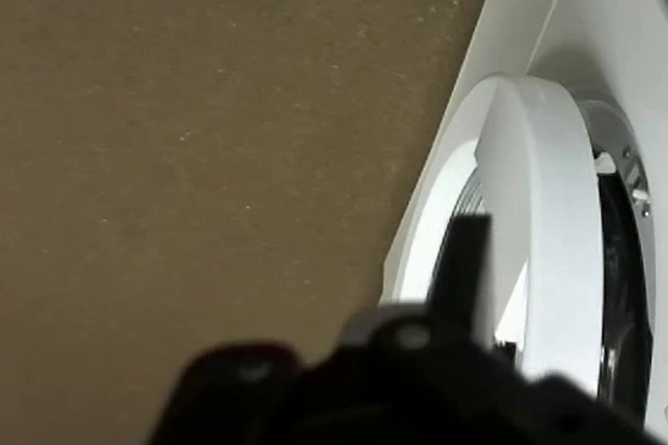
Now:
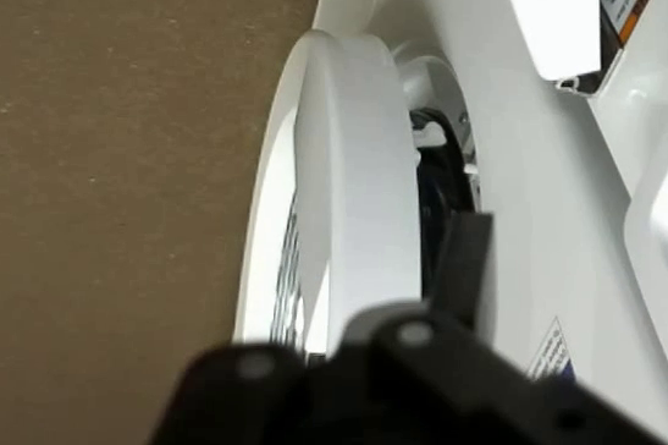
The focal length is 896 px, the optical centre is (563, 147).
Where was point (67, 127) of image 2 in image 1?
[233, 157]
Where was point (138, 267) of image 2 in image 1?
[277, 290]
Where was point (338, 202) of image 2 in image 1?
[539, 212]
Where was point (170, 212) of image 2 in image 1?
[311, 240]
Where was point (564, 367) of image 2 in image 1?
out of view
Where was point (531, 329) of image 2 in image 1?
out of view
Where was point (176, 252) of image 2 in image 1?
[312, 278]
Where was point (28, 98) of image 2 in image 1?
[205, 128]
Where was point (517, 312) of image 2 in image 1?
out of view
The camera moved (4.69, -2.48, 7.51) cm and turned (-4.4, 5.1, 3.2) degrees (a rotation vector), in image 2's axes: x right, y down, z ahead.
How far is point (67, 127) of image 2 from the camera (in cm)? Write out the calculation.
Match in image 1: (233, 157)
Lens distortion: small
With the camera's turn undone = (233, 157) rotated by (4.4, -5.1, -3.2) degrees = (138, 109)
Disparity in x = 138 - 67 = 71 px
Pixels from centre = 138 - 563 = -425 px
Depth = (focal length * move right - pixels from centre * move ahead) / disparity = (896 * 4.69 - (-425) * 7.51) / 71 = (4202.24 - (-3191.75)) / 71 = 7393.99 / 71 = 104.1 cm
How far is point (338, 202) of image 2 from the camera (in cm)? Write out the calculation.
Match in image 1: (539, 212)
Lens distortion: small
With the camera's turn undone = (539, 212) rotated by (4.4, -5.1, -3.2) degrees = (461, 147)
Disparity in x = 461 - 338 = 123 px
Pixels from centre = 461 - 563 = -102 px
Depth = (focal length * move right - pixels from centre * move ahead) / disparity = (896 * 4.69 - (-102) * 7.51) / 123 = (4202.24 - (-766.02)) / 123 = 4968.26 / 123 = 40.4 cm
